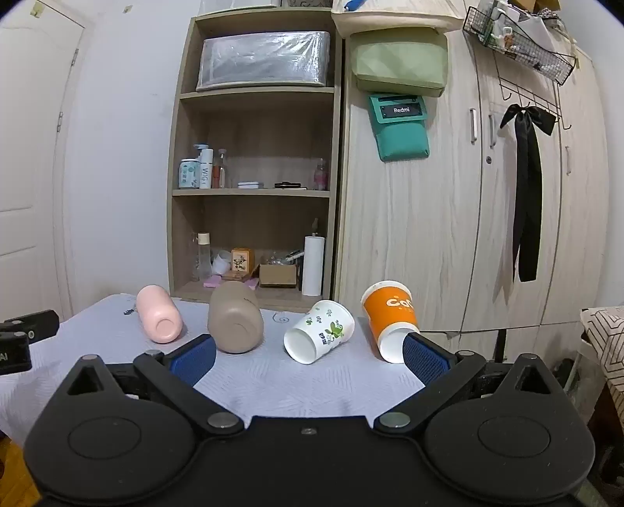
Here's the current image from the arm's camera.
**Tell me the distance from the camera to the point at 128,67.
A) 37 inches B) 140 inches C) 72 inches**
A

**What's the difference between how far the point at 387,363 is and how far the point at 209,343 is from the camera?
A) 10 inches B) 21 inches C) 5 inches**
A

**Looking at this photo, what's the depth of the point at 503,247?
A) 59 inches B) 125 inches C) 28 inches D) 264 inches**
C

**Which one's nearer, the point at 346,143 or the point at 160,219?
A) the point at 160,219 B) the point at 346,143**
B

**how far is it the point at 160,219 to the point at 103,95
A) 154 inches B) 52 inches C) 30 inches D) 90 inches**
C

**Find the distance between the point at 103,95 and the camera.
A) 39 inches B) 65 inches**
A

